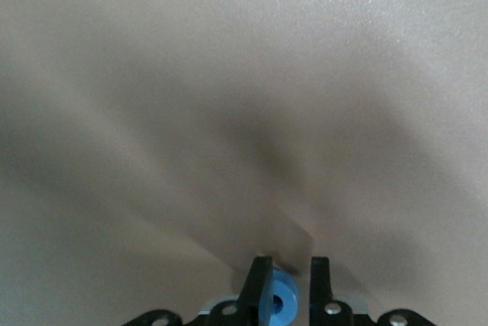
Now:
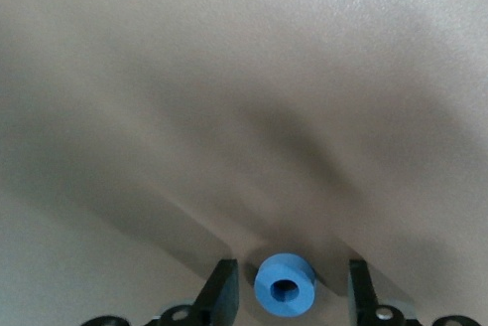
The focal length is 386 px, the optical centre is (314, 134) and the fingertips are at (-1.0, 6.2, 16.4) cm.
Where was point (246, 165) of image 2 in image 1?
[220, 168]
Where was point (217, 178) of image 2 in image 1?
[192, 181]
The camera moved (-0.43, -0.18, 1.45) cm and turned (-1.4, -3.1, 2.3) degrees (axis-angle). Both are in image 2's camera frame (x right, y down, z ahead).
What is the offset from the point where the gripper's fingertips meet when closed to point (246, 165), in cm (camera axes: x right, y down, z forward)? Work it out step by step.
In image 1: (220, 168)
Lens distortion: small
Without the rotation = (220, 168) rotated by (1.4, 3.1, -2.3) degrees = (243, 161)
Shift in y = 161 - 165 = -4 px, too small to triangulate
Depth ≈ 14.5 cm
Right of the camera = (x - centre x) * depth / focal length = (246 - 314) * 14.5 / 386 = -2.6 cm
Down from the camera = (y - centre y) * depth / focal length = (165 - 134) * 14.5 / 386 = 1.2 cm
From the fingertips = (right, down, depth) - fingertips = (-2.6, 1.2, 14.5) - (-1.0, 6.2, 16.4) = (-1.6, -5.0, -1.9) cm
Would closing now pinch that exact spot? no
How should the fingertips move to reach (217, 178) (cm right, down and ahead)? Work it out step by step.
In image 1: (192, 181)
Lens distortion: small
Without the rotation = (192, 181) rotated by (1.4, 3.1, -2.3) degrees = (217, 175)
Shift in y = 175 - 178 = -3 px, too small to triangulate
Depth ≈ 14.8 cm
Right of the camera = (x - centre x) * depth / focal length = (217 - 314) * 14.8 / 386 = -3.7 cm
Down from the camera = (y - centre y) * depth / focal length = (178 - 134) * 14.8 / 386 = 1.7 cm
From the fingertips = (right, down, depth) - fingertips = (-3.7, 1.7, 14.8) - (-1.0, 6.2, 16.4) = (-2.7, -4.5, -1.6) cm
Would closing now pinch that exact spot? no
